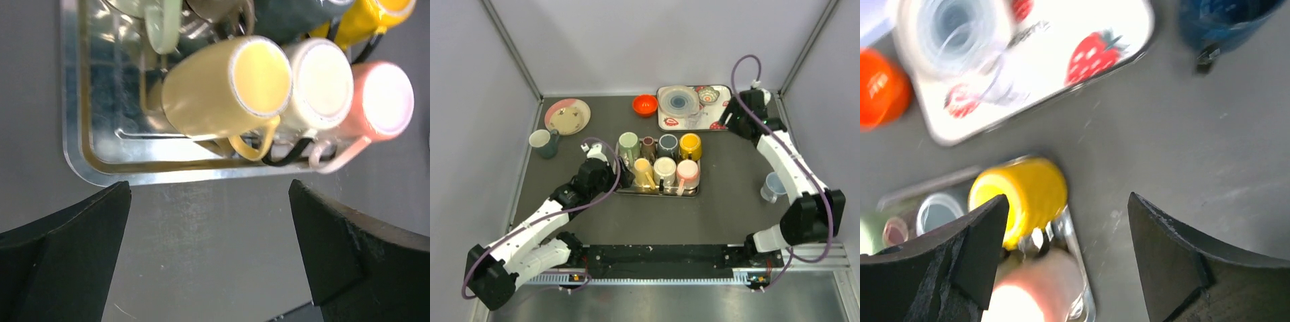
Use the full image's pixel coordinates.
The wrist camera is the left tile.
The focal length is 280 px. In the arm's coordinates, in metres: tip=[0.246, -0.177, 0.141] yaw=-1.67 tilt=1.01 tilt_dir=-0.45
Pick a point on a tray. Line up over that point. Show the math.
Tray: at (72, 110)
Going straight down, the gripper lands at: (149, 178)
Gap right in the picture ≈ -0.065 m
Gap up in the picture ≈ 0.057 m
Picture right, in the arm's axes = (cos(yaw), sin(yaw)) = (cos(-1.67), sin(-1.67)) = (-0.099, -0.995)
Picture up, in the arm's axes = (-sin(yaw), cos(yaw)) = (0.995, -0.099)
Move = gap right × picture right + gap up × picture up = -0.065 × (-0.099, -0.995) + 0.057 × (0.995, -0.099) = (0.063, 0.059) m
Goal = tip + move = (0.246, -0.177) + (0.063, 0.059) = (0.309, -0.118) m
Distance to move = √(0.063² + 0.059²) = 0.086 m
Lined up already (within 0.02 m)? 0.086 ≥ 0.02, so no
